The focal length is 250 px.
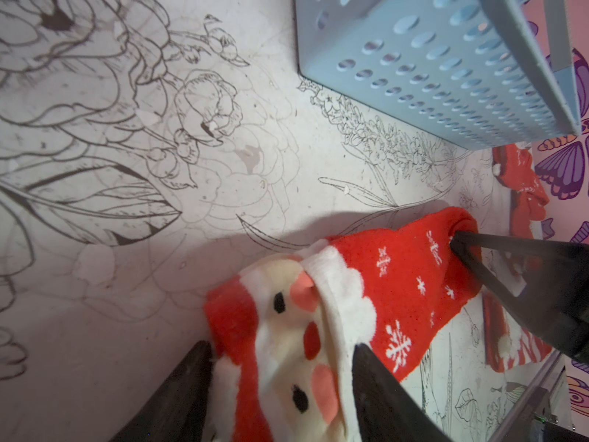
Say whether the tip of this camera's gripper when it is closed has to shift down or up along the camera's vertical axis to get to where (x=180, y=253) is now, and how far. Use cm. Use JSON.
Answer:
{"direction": "up", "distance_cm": 3.7}

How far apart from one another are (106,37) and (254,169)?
70mm

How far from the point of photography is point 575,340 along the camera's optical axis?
0.521 ft

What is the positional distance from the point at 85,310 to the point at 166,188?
0.149ft

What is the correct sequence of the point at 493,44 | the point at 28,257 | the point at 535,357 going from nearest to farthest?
1. the point at 28,257
2. the point at 493,44
3. the point at 535,357

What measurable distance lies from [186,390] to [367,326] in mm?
80

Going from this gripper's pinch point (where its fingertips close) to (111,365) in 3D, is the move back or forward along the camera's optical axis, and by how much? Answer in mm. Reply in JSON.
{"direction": "back", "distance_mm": 17}

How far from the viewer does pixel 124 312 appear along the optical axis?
8.2 cm

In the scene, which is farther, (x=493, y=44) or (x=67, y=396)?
(x=493, y=44)

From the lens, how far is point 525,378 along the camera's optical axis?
0.359 m

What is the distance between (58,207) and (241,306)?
0.065m

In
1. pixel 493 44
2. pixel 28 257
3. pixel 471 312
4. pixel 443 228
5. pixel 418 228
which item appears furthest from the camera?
pixel 471 312

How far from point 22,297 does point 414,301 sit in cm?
17.2

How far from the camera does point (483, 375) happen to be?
0.887ft

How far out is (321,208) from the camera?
0.144 metres

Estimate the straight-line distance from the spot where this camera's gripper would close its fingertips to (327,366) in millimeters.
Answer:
18

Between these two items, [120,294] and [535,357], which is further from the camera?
[535,357]

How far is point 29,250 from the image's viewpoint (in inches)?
2.69

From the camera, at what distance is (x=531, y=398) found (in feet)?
1.145

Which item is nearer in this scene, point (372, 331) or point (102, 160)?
point (102, 160)

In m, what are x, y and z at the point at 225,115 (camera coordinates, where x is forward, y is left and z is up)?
(0.111, 0.032, 0.045)

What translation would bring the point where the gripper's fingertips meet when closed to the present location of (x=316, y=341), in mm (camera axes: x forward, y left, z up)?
(3, -13, 4)

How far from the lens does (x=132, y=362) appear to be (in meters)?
0.082

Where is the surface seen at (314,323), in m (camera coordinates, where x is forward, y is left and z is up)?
(0.100, -0.008, -0.038)

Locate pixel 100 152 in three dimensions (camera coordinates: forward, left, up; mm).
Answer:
(81, 66, 22)

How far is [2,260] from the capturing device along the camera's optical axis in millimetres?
65
